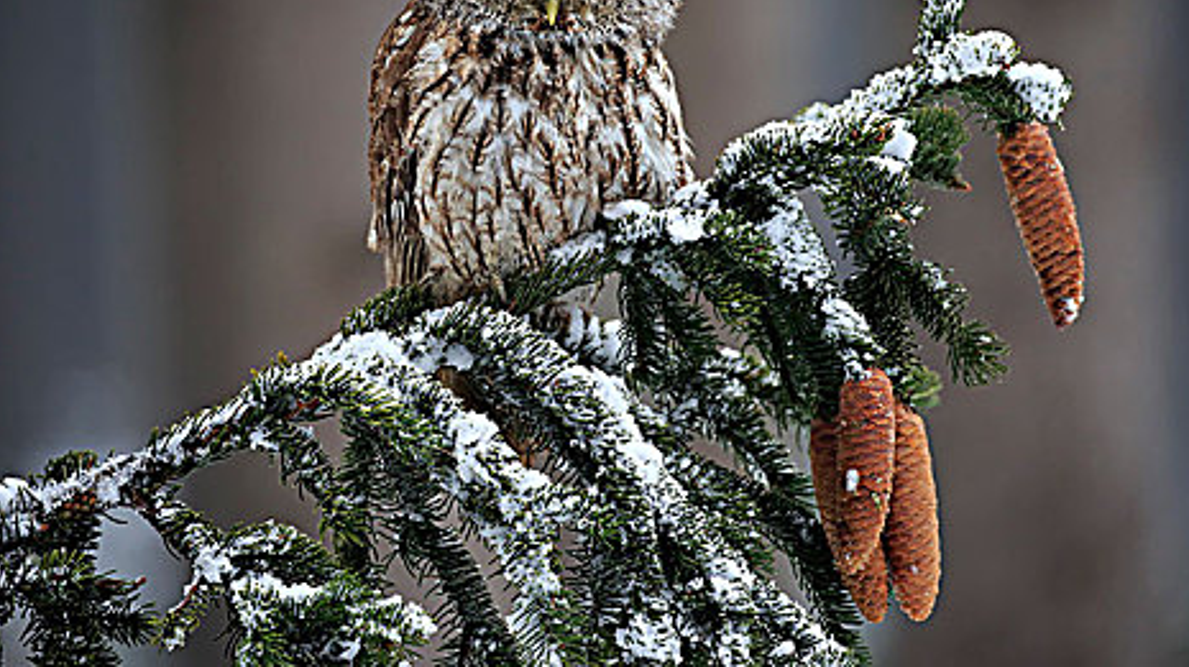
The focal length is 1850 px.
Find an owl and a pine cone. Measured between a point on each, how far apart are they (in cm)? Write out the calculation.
Owl: at (522, 70), depth ~ 118.5 cm
Pine cone: at (914, 520), depth ~ 92.1 cm
Gap across the image ~ 32.3 cm
Depth gap = 118.5 - 92.1 = 26.4 cm
Distance = sqrt(gap across the image**2 + depth gap**2) = sqrt(32.3**2 + 26.4**2) = 41.7 cm
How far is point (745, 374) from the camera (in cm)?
106.5
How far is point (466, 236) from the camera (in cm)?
118.2
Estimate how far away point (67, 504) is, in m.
0.890
